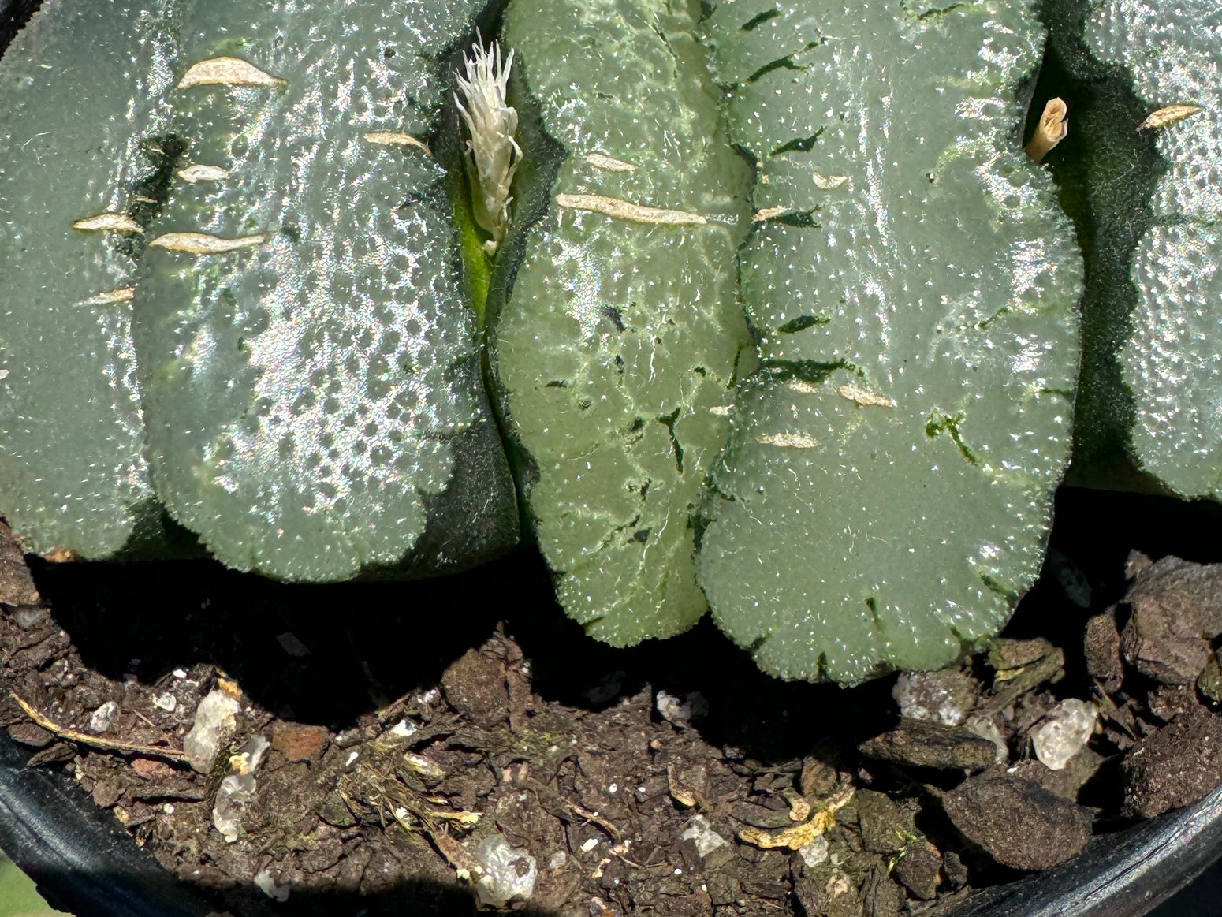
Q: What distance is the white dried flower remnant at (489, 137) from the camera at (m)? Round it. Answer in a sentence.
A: The camera sees the white dried flower remnant at (489, 137) at a depth of 0.09 m.
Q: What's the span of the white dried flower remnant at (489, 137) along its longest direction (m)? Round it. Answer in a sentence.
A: Tip to tip, the white dried flower remnant at (489, 137) measures about 0.01 m.
